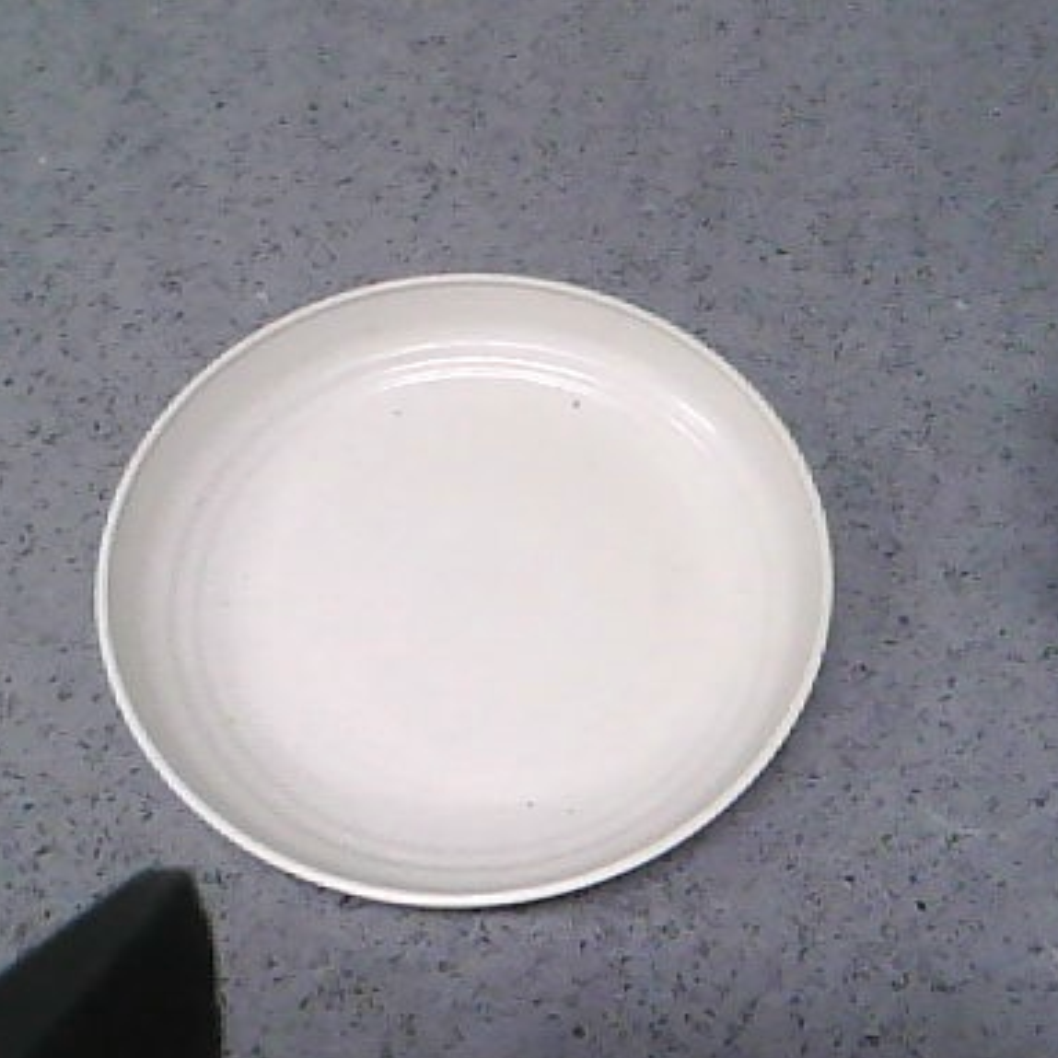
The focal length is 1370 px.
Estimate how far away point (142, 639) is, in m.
0.360
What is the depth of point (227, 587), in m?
0.382
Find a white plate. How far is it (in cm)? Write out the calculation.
Position in the image: (468, 578)
Opposite edges: (98, 591), (830, 591)
Size in pixels = 830 − 98 = 732 px
True size ≈ 19.3 cm
Distance from the camera = focal length × true size ÷ size in pixels = 1370 × 19.3 ÷ 732 = 36.1 cm
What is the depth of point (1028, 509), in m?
0.429
